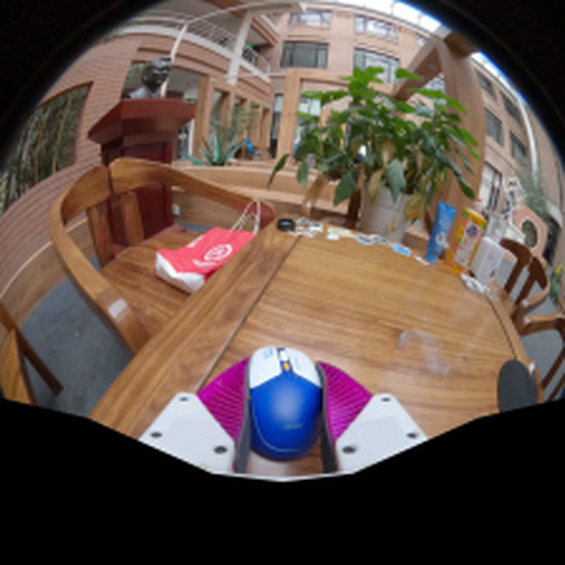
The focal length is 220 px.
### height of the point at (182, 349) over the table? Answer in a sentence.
Its height is 0 millimeters.

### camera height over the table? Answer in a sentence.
The camera is at 184 millimeters.

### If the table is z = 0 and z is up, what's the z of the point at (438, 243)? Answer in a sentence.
Its height is 53 millimeters.

